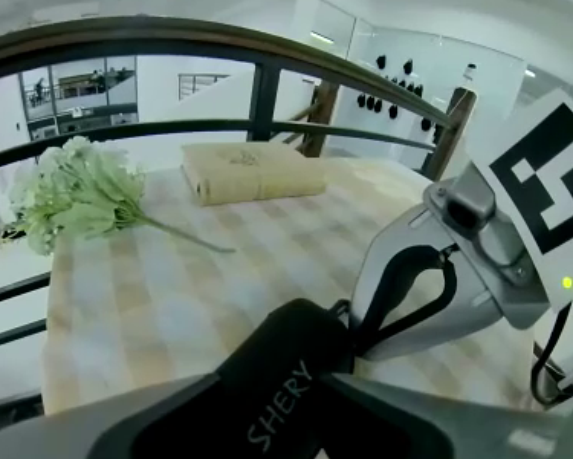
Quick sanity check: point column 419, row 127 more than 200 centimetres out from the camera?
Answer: Yes
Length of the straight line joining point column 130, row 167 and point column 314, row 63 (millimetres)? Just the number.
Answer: 568
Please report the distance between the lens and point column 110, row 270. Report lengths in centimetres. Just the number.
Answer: 18.6
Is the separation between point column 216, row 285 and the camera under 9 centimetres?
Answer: No
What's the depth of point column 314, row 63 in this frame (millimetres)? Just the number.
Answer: 587
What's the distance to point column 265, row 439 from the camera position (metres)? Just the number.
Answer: 0.074
